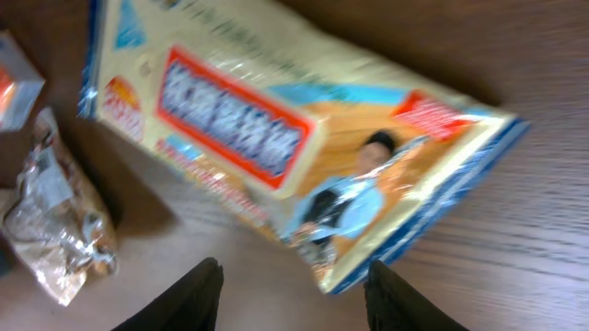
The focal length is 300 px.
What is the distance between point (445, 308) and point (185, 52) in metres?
0.219

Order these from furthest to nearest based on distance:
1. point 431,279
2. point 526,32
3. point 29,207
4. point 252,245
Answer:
point 29,207, point 252,245, point 431,279, point 526,32

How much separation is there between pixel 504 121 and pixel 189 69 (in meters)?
0.151

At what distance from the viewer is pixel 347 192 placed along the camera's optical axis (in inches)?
5.93

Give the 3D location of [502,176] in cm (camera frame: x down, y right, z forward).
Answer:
(0.6, 10.7, 14.9)

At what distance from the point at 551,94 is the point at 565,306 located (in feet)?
0.390

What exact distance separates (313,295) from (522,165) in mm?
164

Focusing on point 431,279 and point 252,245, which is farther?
point 252,245

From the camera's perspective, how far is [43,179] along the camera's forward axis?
0.264 meters

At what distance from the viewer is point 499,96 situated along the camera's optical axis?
5.42 inches

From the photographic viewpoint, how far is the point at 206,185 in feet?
0.582

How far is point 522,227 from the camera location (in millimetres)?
155

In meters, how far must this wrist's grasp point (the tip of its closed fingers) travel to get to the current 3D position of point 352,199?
0.067

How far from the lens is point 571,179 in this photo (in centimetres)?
13.9

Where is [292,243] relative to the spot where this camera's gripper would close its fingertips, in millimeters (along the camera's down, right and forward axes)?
(11, 0, 78)

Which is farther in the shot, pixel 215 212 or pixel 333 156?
pixel 215 212

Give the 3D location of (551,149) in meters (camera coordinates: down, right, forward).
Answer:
(-0.007, 0.121, 0.138)

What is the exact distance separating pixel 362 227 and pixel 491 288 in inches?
3.60

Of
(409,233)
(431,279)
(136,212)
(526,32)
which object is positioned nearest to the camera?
(526,32)

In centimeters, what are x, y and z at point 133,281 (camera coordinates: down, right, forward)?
(12.8, -17.3, 32.5)

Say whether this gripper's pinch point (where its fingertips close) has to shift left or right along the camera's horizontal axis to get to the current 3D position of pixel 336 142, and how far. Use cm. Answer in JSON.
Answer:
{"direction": "right", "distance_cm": 2.1}

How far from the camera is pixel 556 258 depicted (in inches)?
6.10

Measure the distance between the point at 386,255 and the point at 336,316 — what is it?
0.097m

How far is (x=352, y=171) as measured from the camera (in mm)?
146

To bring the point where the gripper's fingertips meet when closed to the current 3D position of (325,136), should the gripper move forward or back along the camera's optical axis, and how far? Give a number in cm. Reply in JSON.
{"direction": "forward", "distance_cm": 4.8}

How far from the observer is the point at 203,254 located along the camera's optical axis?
262mm

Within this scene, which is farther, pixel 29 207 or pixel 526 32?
pixel 29 207
